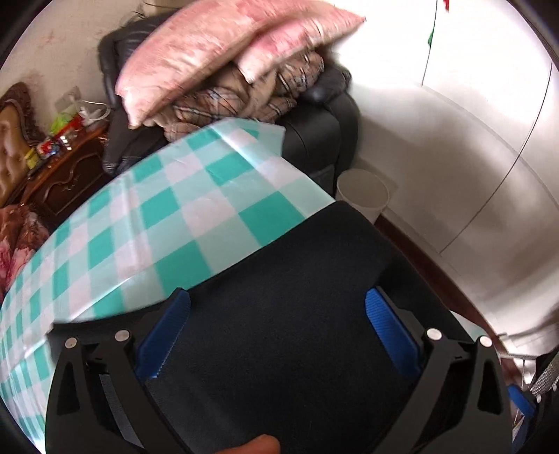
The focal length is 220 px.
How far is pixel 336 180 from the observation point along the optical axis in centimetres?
88.2

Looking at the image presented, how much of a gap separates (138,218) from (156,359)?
0.247 m

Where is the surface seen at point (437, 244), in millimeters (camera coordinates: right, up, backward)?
(709, -65, -781)

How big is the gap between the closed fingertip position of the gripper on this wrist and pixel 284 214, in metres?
0.121

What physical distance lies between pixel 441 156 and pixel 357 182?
393mm

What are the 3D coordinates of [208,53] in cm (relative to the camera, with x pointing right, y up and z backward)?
(-16.9, 42.2, -36.8)

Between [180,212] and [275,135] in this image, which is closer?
[180,212]

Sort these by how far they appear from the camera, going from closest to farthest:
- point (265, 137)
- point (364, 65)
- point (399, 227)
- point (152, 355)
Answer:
1. point (152, 355)
2. point (265, 137)
3. point (364, 65)
4. point (399, 227)

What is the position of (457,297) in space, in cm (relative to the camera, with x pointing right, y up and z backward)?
(87.9, -33.1, -75.4)

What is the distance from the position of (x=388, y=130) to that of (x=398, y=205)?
0.346m

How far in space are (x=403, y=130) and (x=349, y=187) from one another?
346 millimetres

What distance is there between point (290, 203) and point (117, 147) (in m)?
0.511

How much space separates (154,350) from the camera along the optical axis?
0.067 meters

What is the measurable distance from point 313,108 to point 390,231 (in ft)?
2.184

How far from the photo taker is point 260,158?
299 millimetres

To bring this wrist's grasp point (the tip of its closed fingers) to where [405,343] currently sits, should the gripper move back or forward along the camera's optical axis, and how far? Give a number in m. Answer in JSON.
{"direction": "back", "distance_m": 0.064}

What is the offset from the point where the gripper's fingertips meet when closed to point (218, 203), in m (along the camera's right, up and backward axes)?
(-0.074, 0.067, -0.126)

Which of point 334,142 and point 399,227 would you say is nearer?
point 334,142

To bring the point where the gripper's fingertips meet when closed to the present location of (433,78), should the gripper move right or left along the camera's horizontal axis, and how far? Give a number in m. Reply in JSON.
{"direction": "right", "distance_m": 0.488}

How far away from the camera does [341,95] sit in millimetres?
678

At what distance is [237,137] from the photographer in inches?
13.25

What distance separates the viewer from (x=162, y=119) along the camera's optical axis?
16.90 inches

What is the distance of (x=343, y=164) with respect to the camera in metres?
0.846

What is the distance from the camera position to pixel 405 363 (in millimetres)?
62

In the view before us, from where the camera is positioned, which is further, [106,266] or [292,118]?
[292,118]

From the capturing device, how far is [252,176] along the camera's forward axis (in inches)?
10.94

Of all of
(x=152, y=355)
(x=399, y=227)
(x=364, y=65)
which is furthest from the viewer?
(x=399, y=227)
